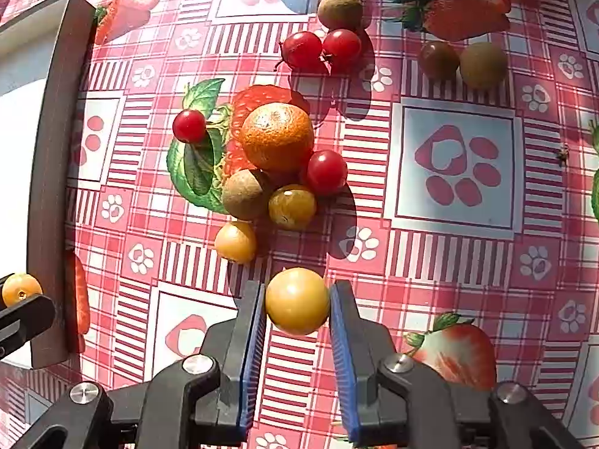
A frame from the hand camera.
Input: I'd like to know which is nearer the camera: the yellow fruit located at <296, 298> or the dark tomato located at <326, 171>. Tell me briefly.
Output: It's the yellow fruit.
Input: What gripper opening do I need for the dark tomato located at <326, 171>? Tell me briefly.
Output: Roughly 21 millimeters.
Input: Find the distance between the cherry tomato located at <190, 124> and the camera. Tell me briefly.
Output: Around 205 millimeters.
